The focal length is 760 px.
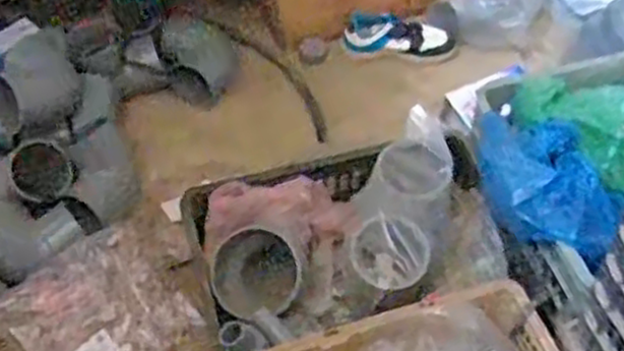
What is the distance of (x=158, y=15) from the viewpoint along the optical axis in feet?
4.508

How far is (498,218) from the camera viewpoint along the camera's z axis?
1.025 meters

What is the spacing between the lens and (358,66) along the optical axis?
58.11 inches

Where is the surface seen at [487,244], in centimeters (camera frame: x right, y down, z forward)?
(23.8, 9.5, 104.2)

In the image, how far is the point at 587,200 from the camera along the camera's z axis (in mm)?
930

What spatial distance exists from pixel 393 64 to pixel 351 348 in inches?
27.79

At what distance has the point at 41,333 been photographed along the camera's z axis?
1100 millimetres

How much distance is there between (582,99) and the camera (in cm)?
107.6

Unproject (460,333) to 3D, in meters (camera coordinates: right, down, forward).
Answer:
(0.170, 0.181, 0.869)

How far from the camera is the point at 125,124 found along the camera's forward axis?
54.08 inches

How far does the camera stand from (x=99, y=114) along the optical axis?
1.347 meters

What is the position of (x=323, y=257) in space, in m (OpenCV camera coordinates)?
(0.016, 0.116, 1.060)

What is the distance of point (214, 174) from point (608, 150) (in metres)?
0.704

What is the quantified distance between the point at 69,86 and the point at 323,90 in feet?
1.526

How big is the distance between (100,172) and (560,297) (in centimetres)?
79.9

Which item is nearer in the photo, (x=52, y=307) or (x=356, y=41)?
(x=52, y=307)

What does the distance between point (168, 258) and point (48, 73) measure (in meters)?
0.405

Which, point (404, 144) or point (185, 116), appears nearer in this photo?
point (404, 144)

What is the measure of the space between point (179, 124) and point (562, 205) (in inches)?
29.43

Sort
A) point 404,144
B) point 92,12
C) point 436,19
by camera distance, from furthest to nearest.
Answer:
1. point 436,19
2. point 92,12
3. point 404,144

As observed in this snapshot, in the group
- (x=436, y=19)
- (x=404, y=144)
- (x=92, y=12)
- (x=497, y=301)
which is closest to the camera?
(x=497, y=301)

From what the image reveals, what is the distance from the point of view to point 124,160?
4.474 feet

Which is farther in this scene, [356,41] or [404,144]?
[356,41]
